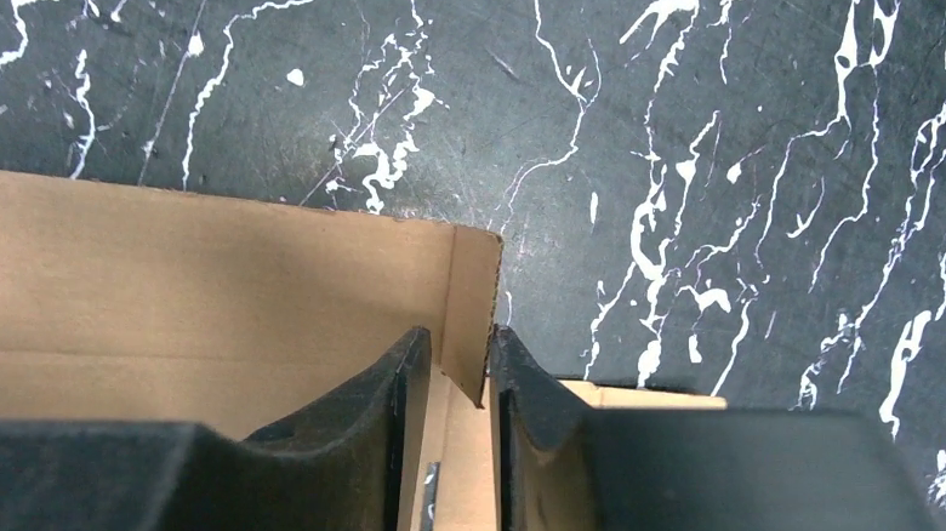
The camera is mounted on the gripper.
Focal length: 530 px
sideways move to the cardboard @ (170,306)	8.0 centimetres left
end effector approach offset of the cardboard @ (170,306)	0.6 centimetres
